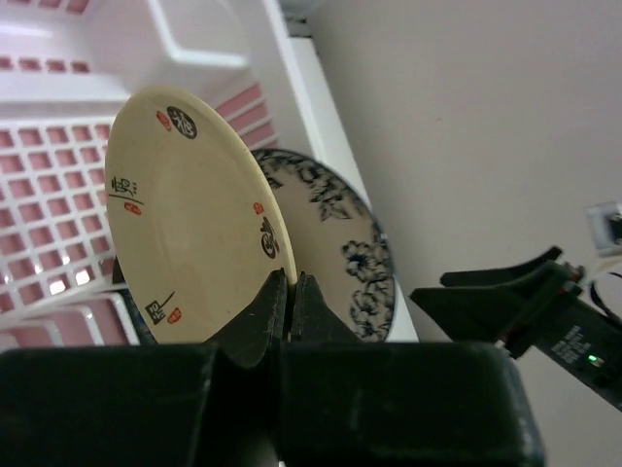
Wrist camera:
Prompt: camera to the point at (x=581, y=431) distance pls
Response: 67.7 cm.

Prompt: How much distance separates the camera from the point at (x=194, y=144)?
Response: 16.0 cm.

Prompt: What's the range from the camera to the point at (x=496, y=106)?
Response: 60.7 cm.

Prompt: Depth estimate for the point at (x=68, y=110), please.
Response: 31.7 cm.

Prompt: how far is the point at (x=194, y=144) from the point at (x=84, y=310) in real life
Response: 19.3 cm.

